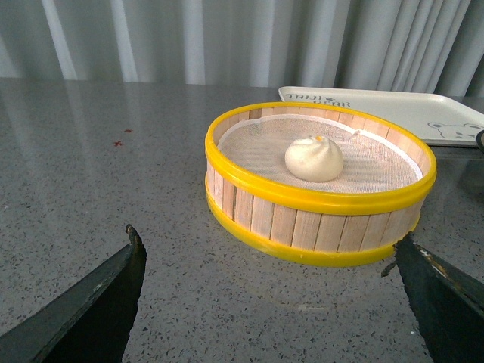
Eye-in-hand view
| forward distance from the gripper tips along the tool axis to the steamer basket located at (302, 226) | 0.100 m |
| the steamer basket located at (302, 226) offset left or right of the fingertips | right by 0.036 m |
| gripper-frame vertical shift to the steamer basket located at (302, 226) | down by 0.067 m |
